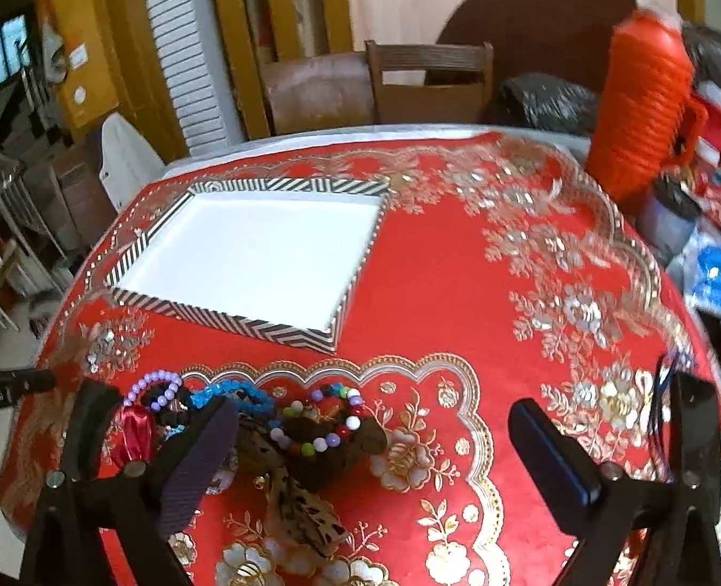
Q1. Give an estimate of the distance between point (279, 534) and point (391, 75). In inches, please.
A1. They're about 42.4 inches apart.

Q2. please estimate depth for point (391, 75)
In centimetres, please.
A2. Roughly 84.1 centimetres.

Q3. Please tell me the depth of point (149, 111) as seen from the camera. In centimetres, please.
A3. Depth: 91.6 centimetres.

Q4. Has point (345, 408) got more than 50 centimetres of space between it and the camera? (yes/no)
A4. No.

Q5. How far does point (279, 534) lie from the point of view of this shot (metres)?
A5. That's 0.179 metres.

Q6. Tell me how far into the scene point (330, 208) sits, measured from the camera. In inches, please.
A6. The camera is 16.5 inches from point (330, 208).

